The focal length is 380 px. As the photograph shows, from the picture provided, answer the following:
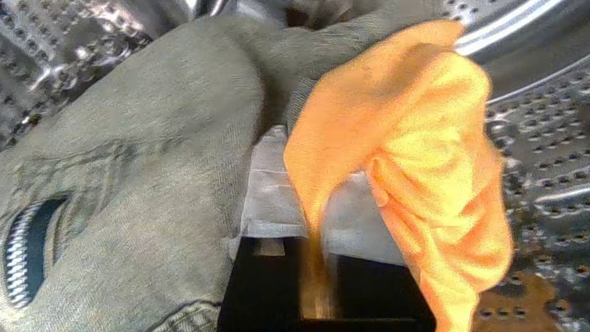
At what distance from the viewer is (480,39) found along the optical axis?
0.39m

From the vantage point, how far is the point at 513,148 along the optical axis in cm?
34.3

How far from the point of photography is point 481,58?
386mm

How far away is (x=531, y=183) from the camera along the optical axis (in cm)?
31.6

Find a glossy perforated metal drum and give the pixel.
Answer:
(569, 133)

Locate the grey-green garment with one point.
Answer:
(128, 173)

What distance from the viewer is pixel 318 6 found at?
43.8cm
